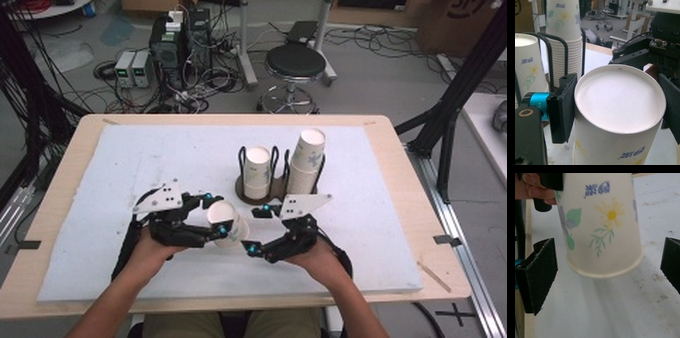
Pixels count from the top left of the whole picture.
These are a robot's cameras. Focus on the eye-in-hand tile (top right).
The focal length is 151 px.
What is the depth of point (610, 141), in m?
0.07
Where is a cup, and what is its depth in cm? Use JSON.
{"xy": [619, 117], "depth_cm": 7.7}
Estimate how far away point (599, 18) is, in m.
3.79
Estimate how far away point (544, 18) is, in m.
2.07
